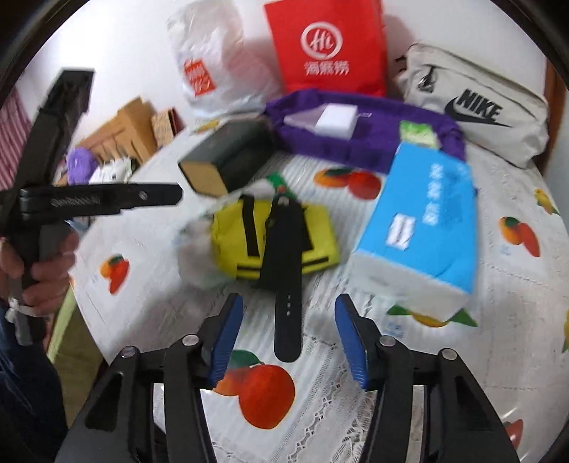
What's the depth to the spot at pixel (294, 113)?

Depth: 15.0 in.

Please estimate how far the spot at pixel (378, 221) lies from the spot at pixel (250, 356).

approx 5.5 in

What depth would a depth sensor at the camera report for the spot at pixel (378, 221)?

Looks like 5.6 in.

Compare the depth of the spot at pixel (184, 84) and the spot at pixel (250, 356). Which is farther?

I'd go with the spot at pixel (184, 84).

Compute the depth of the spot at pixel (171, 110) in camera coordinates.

Roughly 27.3 in.

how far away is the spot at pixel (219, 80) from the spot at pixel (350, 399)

22.2 in or so.

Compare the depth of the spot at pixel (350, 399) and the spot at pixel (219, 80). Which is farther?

The spot at pixel (219, 80) lies farther out.

